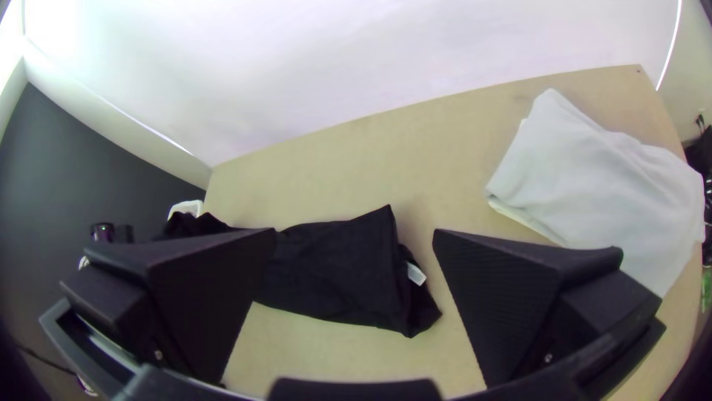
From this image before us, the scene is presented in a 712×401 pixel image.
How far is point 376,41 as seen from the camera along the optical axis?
0.47 metres

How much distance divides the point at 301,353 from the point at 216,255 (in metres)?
0.42

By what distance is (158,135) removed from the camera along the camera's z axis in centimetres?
90.8

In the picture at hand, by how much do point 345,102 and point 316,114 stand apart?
10.5 cm

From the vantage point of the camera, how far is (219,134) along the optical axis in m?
0.84

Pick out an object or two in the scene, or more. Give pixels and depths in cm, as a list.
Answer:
- small white label (416, 274): 31.4 cm

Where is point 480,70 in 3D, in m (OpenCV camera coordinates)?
(0.275, -0.220, 0.486)

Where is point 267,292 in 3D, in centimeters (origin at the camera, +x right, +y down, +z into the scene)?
(-17.4, 23.9, 43.5)

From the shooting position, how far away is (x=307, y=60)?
524 mm

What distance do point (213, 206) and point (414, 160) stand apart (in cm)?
61.8

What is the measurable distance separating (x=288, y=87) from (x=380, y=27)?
288mm

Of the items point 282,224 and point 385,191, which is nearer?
point 385,191

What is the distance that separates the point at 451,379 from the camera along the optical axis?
233 millimetres

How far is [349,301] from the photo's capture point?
0.35m

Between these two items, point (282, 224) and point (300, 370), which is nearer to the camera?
point (300, 370)

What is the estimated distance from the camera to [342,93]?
24.18 inches

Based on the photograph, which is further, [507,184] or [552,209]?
[507,184]

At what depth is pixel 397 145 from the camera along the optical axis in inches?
17.17
